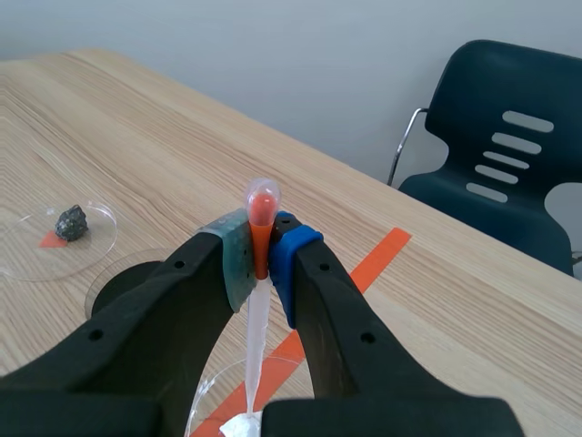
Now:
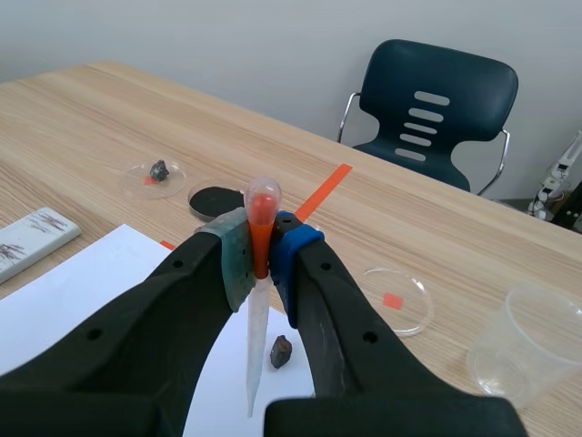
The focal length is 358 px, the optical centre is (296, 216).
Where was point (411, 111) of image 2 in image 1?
[496, 137]
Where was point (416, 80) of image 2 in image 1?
[507, 96]
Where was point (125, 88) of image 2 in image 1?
[102, 85]
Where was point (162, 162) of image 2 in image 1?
[76, 210]
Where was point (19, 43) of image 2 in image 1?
[20, 28]
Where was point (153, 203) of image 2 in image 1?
[32, 289]
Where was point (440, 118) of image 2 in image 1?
[536, 149]
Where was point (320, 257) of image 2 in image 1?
on the gripper
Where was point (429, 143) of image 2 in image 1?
[516, 180]
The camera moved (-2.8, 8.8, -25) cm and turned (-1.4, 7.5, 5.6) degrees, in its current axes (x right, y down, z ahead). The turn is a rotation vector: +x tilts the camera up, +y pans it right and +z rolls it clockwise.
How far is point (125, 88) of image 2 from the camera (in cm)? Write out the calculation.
Same point in image 1: (102, 85)
Lens distortion: small
With the camera's turn undone = (102, 85) rotated by (1.4, -7.5, -5.6) degrees = (20, 87)
Parallax in x = 20 - 125 = -105 px
Pixels from centre = 20 - 296 = -276 px
Depth = (focal length × move right - pixels from centre × move ahead) / parallax = (358 × (-2.8) - (-276) × (-25)) / (-105) = (-1002.4 - 6900) / (-105) = -7902.4 / (-105) = 75.3 cm
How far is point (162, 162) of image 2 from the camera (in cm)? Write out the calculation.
Same point in image 1: (76, 210)
Lens distortion: small
With the camera's turn undone = (76, 210) rotated by (1.4, -7.5, -5.6) degrees = (6, 226)
Parallax in x = 6 - 162 = -156 px
Pixels from centre = 6 - 296 = -290 px
Depth = (focal length × move right - pixels from centre × move ahead) / parallax = (358 × (-2.8) - (-290) × (-25)) / (-156) = (-1002.4 - 7250) / (-156) = -8252.4 / (-156) = 52.9 cm
